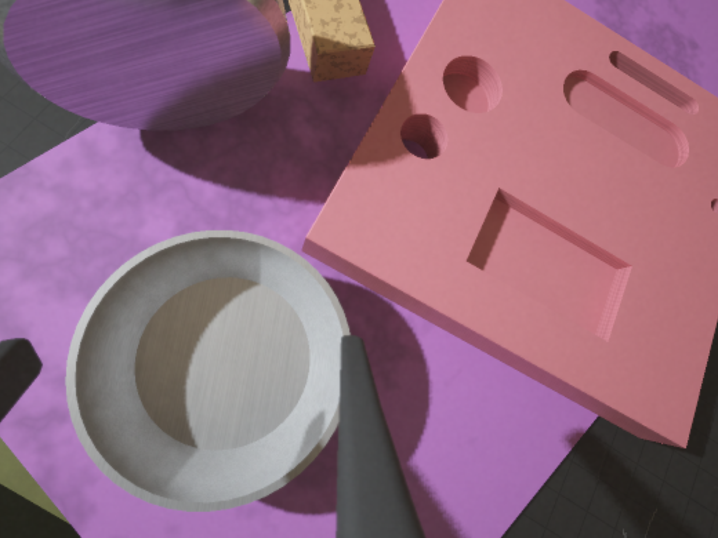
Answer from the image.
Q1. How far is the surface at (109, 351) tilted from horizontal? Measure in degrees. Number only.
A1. 64

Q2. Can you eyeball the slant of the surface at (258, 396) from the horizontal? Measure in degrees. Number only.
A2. 0

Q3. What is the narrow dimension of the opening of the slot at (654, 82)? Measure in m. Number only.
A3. 0.010

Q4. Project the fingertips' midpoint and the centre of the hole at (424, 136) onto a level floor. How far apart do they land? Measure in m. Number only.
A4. 0.113

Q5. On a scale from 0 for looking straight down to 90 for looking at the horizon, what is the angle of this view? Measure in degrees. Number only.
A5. 16

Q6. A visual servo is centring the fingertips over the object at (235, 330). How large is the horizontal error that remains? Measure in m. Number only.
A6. 0.003

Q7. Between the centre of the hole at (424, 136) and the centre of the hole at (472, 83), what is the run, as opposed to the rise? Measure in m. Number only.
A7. 0.035

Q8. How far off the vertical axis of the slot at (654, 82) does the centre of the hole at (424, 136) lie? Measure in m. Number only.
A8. 0.123

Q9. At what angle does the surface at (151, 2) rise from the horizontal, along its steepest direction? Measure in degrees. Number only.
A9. 90

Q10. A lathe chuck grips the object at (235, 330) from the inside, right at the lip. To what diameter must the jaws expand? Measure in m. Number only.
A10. 0.080

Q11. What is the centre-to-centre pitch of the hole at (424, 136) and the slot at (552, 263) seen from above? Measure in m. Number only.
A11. 0.073

